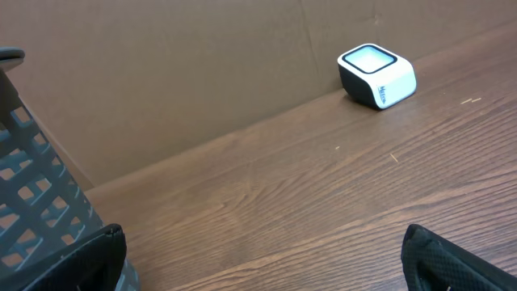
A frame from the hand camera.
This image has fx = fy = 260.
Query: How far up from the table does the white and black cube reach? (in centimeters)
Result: 8.6
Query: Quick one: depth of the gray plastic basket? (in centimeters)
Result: 19.6
